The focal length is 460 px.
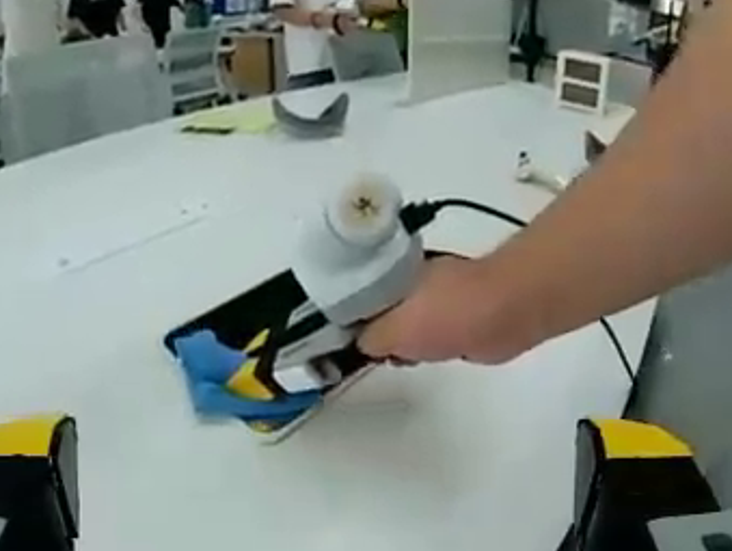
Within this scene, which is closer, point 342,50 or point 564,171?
point 564,171

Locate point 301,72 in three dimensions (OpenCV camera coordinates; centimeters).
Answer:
(-24.5, -79.3, 165.7)

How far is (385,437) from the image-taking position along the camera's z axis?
340mm

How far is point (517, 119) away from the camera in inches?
47.06

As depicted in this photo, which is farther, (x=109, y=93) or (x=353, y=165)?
(x=109, y=93)

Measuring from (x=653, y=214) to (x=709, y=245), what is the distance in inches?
1.31

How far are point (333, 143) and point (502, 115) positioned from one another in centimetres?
57.8

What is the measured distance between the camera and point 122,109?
106.1 centimetres

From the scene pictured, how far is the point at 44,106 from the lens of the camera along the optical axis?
2.901 ft

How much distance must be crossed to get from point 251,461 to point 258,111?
105.7 cm

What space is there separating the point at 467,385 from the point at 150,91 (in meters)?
1.18

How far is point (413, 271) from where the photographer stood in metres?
0.27

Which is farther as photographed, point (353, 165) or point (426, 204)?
point (353, 165)

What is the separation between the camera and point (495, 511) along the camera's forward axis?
0.931 feet

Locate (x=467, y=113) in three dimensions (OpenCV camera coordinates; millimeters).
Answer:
(297, -452, 1226)

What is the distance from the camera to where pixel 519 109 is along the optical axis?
1336 millimetres

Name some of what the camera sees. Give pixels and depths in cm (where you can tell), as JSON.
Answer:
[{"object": "small white box", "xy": [581, 78], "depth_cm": 132.8}, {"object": "mirror", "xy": [221, 325]}, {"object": "cloth", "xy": [221, 385], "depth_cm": 34.5}, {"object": "white table", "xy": [9, 277], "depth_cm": 46.8}]

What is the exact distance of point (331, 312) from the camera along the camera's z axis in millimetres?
271
